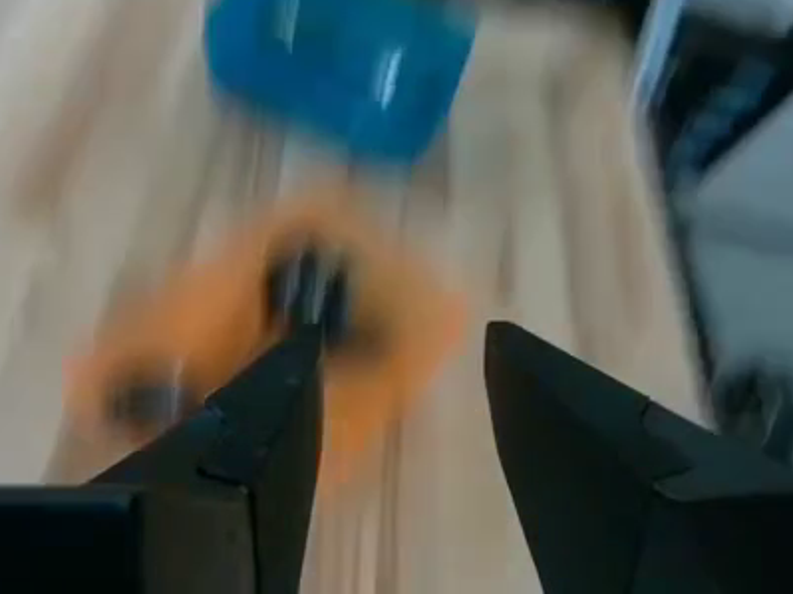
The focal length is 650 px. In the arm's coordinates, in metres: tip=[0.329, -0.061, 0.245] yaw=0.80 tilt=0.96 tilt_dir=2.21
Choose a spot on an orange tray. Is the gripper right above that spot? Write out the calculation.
Orange tray: pixel (169, 374)
Where the gripper would land: (256, 562)
Gap right in the picture ≈ -0.057 m
Gap up in the picture ≈ 0.093 m
Picture right, in the arm's axes = (cos(yaw), sin(yaw)) = (cos(0.80), sin(0.80)) = (0.697, 0.717)
Picture up, in the arm's axes = (-sin(yaw), cos(yaw)) = (-0.717, 0.697)
Move = gap right × picture right + gap up × picture up = -0.057 × (0.697, 0.717) + 0.093 × (-0.717, 0.697) = (-0.106, 0.024) m
Target = tip + move = (0.329, -0.061) + (-0.106, 0.024) = (0.223, -0.037) m
Length of the move = √((-0.106)² + 0.024²) = 0.109 m
Lined up (within 0.02 m)? 0.109 ≥ 0.02, so no
